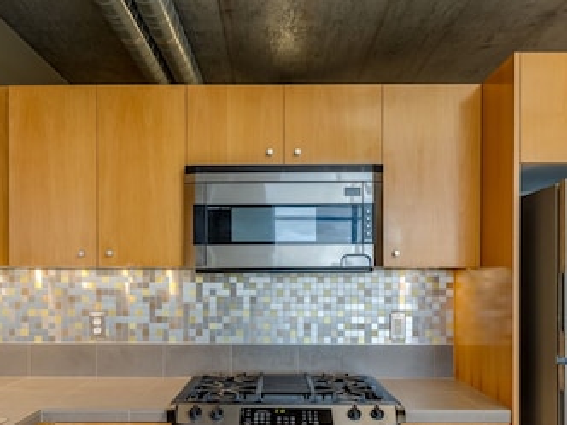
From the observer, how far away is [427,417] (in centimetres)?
206

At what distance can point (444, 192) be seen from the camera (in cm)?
250

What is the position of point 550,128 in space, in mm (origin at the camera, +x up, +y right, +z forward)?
(285, 944, 2184)

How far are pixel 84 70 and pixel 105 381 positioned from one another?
185 centimetres

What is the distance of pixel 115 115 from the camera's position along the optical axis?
254 centimetres

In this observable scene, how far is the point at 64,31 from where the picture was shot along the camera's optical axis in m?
3.00

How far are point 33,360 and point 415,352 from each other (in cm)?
180

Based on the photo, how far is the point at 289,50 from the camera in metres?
3.23

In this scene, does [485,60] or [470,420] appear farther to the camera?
[485,60]

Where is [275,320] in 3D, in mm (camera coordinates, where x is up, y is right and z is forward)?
(-513, -37, 2762)

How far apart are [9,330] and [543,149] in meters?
2.40

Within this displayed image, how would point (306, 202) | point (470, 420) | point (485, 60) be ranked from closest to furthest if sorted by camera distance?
point (470, 420) → point (306, 202) → point (485, 60)

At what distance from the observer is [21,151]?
8.25 ft

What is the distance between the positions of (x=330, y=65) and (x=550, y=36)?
3.65 feet

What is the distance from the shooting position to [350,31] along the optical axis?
301cm

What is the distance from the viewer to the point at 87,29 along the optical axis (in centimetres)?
298

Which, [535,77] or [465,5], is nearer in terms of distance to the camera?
[535,77]

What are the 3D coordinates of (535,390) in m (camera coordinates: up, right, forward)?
(-0.64, 0.90, 2.08)

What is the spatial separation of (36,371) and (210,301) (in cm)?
88

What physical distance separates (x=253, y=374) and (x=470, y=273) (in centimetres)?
105

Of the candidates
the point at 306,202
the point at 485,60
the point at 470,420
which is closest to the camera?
the point at 470,420

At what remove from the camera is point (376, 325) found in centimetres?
276

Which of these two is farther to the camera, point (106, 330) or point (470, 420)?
point (106, 330)
